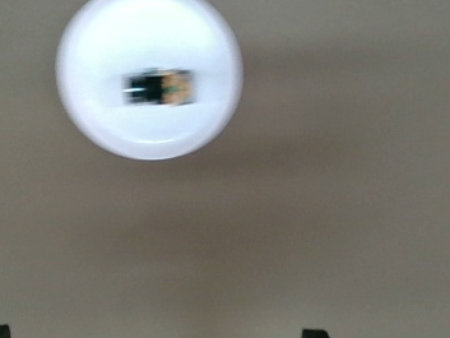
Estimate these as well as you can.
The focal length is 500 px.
Is the switch at x=161, y=88 more than 2 inches wide, edge to edge?
Answer: No.
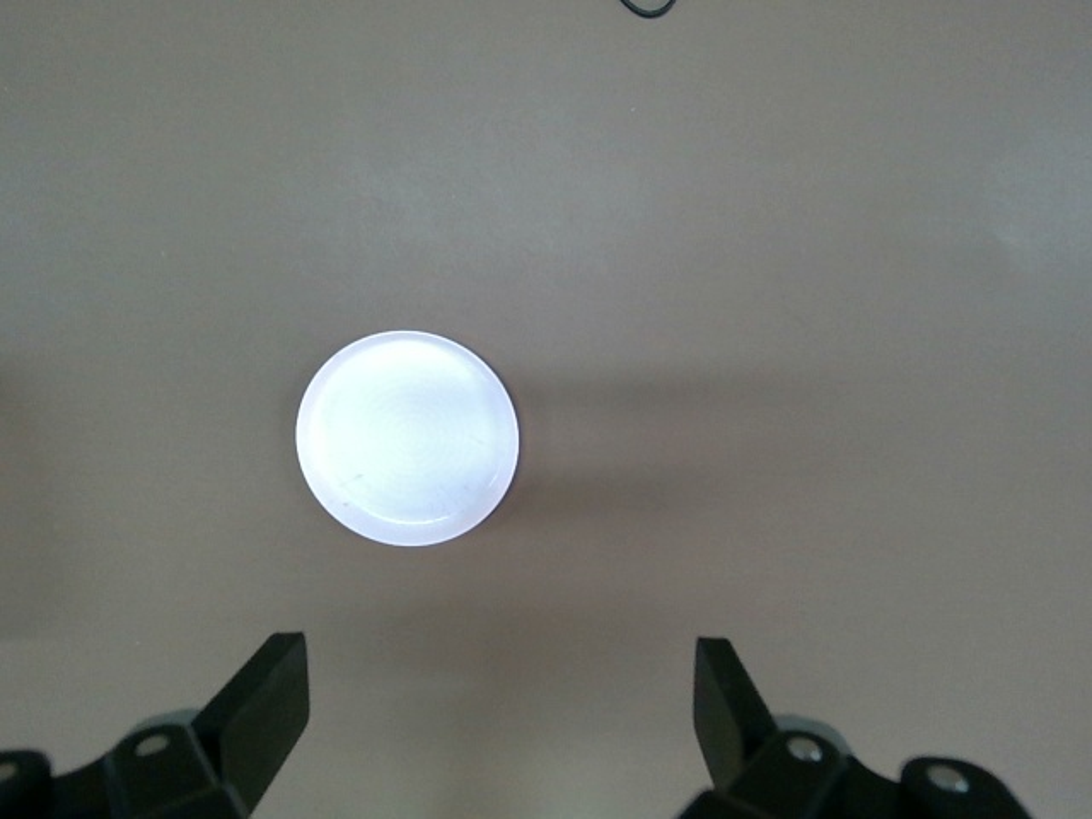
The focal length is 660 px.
Is the white plate at x=405, y=437 more than 4 inches wide, edge to edge?
Answer: Yes.
